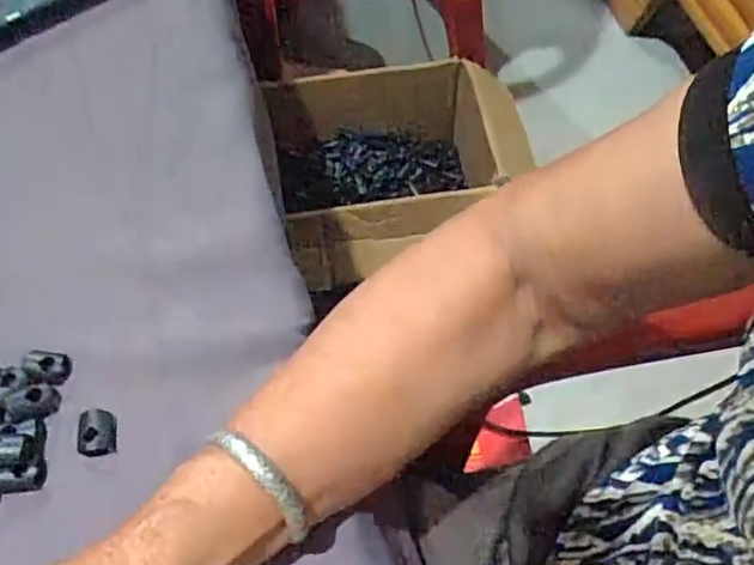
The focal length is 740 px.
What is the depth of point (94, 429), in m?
0.336
